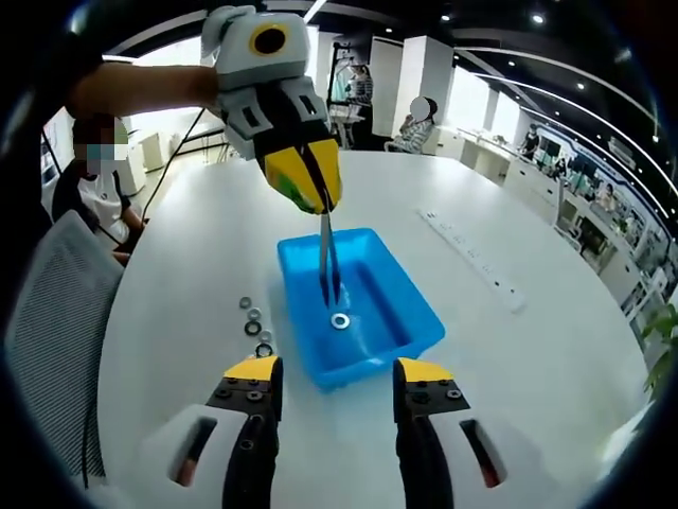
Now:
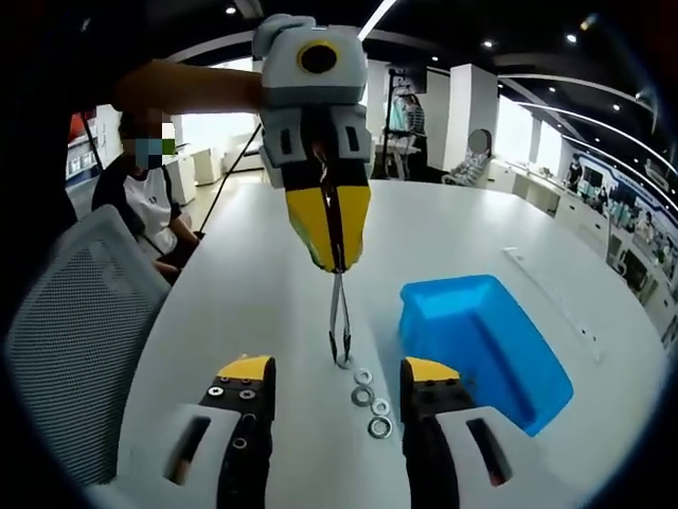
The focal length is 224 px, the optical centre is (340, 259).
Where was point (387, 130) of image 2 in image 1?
[329, 101]
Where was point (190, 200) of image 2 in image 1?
[140, 188]
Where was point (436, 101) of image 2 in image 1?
[387, 71]
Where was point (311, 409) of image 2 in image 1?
[218, 343]
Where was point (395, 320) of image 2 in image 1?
hidden
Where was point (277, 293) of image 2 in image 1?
[200, 259]
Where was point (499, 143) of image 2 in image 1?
[451, 111]
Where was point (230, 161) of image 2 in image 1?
[177, 143]
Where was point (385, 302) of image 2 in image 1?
hidden
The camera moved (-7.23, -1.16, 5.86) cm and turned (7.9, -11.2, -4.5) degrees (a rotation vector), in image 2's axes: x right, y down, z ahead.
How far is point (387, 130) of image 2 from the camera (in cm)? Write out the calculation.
In image 1: (329, 101)
Lens distortion: too large to triangulate
Depth ~ 157.3 cm
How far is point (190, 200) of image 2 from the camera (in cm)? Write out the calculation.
In image 1: (140, 188)
Lens distortion: too large to triangulate
Depth ~ 271.3 cm
